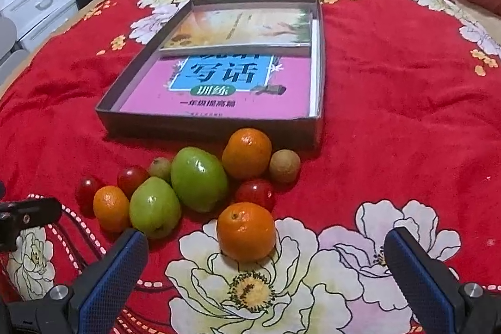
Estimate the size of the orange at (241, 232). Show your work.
Actual size ≈ 3.8 cm
Edge pixels: (217, 236), (275, 228)
Size in the image = √((275 - 217)² + (236 - 228)²) = 59 px
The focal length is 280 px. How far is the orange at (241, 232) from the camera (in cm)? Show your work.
Depth = focal length · actual size / size in the image = 280 · 3.8 / 59 = 18.0 cm
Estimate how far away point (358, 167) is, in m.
0.222
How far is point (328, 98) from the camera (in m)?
0.281
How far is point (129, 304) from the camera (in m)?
0.170
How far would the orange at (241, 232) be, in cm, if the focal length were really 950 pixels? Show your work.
Depth = focal length · actual size / size in the image = 950 · 3.8 / 59 = 61.2 cm
